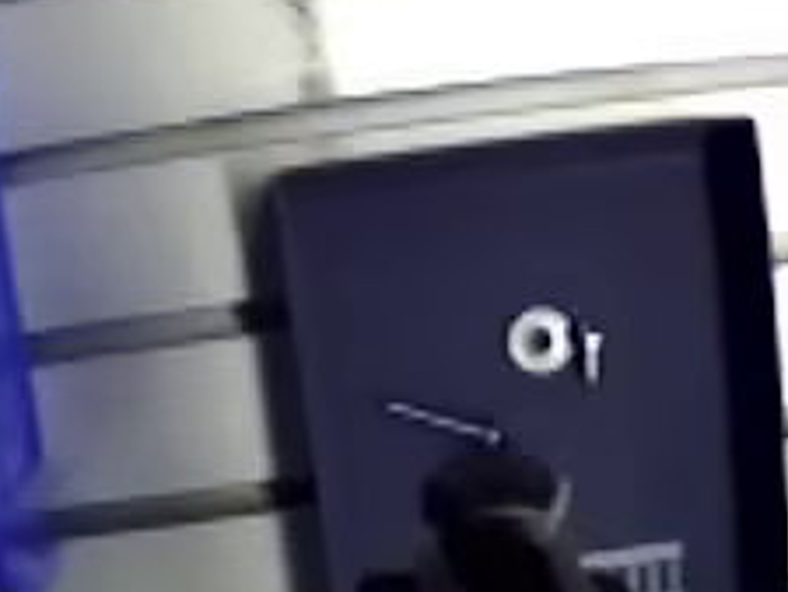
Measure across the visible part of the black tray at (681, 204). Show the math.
Physical size: about 13.7 cm
Opposite edges: (280, 431), (780, 395)
Size in the image = sqrt((780 - 280)^2 + (431 - 395)^2) = 501 px
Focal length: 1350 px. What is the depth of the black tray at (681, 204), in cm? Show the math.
Depth = focal length * physical size / size in the image = 1350 * 13.7 / 501 = 36.9 cm
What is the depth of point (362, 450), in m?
0.364
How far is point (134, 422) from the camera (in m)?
0.370
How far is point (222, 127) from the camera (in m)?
0.357
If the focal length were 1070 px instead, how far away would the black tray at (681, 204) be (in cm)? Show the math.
Depth = focal length * physical size / size in the image = 1070 * 13.7 / 501 = 29.3 cm
